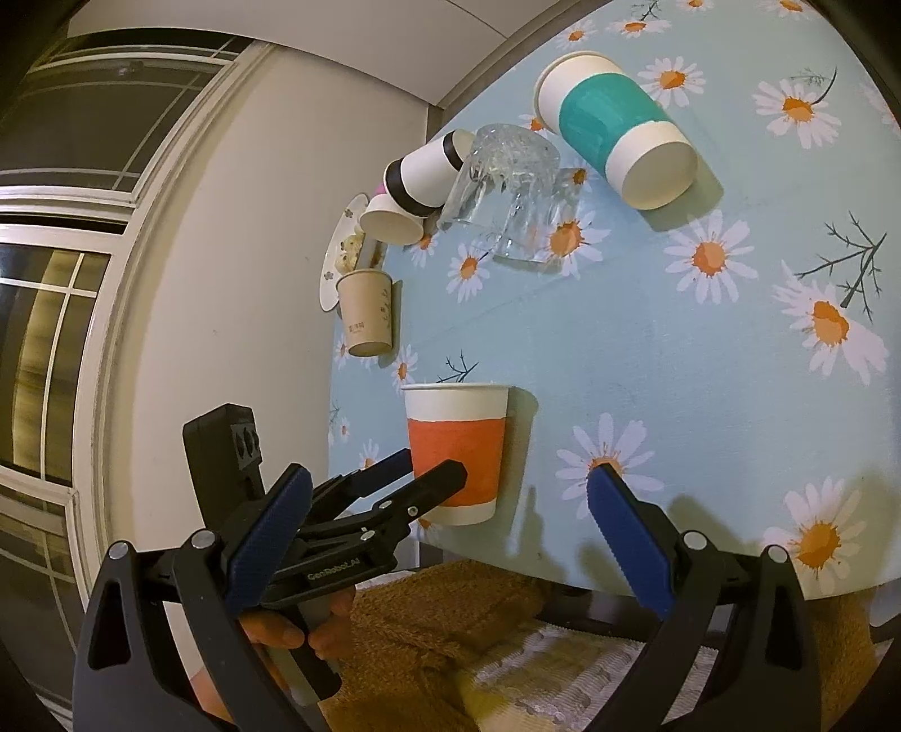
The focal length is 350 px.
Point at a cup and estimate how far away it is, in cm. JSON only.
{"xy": [451, 420], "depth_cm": 20.4}
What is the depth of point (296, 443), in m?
0.755
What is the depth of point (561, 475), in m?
0.197
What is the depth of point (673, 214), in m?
0.151
